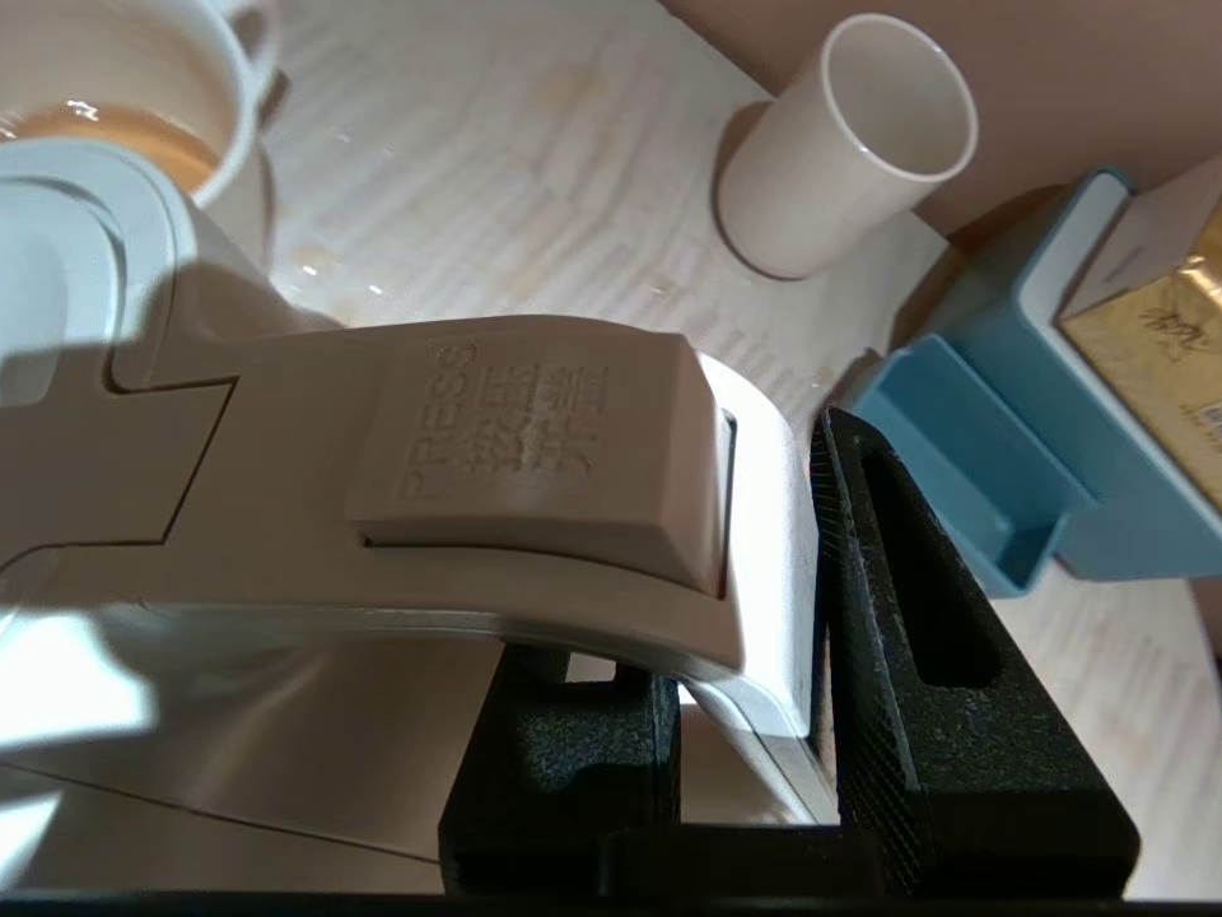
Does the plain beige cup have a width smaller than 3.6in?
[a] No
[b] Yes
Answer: b
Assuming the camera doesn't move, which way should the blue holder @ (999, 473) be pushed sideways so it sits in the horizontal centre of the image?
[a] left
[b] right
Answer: a
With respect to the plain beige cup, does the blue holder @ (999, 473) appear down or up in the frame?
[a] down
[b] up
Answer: a
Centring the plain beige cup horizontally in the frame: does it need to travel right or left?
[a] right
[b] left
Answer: b
